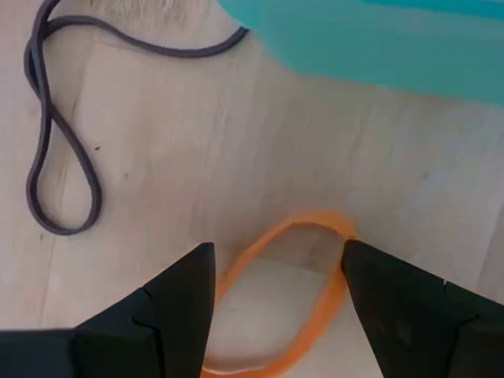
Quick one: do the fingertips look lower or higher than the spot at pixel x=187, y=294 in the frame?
Higher.
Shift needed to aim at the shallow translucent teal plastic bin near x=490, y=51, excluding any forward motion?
Right by 2.3 inches / up by 2.4 inches.
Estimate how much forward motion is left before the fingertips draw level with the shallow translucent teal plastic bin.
About 0.2 inches.
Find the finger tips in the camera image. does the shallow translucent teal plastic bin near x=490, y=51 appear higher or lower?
Higher.
